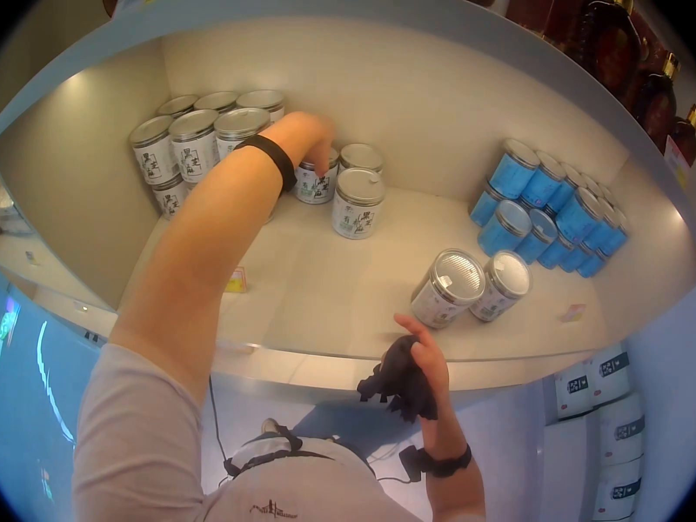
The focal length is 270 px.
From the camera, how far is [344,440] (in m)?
1.275

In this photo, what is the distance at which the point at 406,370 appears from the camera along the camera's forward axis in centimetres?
28.9

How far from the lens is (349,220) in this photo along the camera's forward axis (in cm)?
43.8

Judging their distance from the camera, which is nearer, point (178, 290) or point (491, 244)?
point (178, 290)

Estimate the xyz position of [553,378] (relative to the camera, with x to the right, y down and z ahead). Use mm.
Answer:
(1551, 862, 1419)

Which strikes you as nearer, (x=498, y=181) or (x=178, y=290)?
(x=178, y=290)

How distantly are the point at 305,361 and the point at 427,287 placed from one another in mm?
457

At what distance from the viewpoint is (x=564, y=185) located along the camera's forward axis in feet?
1.382

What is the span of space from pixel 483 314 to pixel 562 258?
0.978 feet

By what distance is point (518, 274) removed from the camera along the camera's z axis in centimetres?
35.6

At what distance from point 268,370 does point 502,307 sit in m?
0.564

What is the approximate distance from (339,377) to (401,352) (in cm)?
44.9

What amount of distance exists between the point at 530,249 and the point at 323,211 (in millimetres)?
436

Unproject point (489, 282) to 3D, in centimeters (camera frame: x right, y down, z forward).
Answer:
(21.5, 3.1, 36.6)

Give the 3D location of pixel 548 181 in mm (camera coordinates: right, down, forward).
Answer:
(409, -166, 417)

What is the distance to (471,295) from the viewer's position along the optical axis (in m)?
0.333

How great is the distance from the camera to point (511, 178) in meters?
0.430

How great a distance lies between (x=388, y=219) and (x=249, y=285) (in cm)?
28.5

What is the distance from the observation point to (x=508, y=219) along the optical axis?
43.9cm

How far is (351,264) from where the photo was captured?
449 mm
